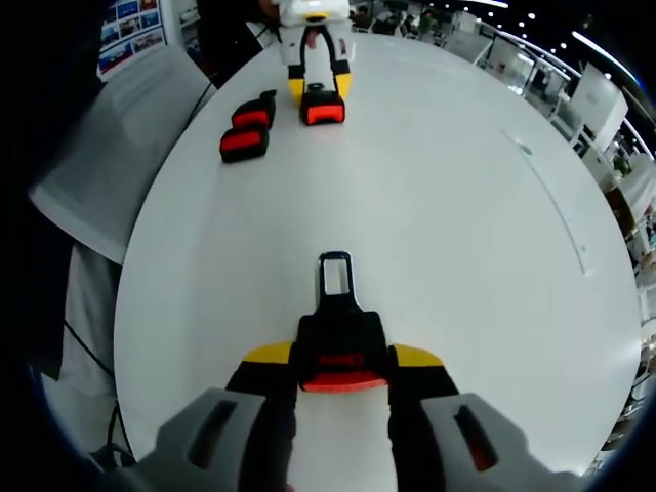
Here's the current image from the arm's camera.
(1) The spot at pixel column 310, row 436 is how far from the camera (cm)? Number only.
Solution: 10.0
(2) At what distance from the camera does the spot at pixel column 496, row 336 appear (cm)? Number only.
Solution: 12.6
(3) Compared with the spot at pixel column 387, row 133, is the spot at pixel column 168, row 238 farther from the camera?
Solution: No
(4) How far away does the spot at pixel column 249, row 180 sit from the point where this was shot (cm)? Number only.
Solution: 19.2
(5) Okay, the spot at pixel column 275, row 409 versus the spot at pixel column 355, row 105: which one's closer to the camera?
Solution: spot at pixel column 275, row 409
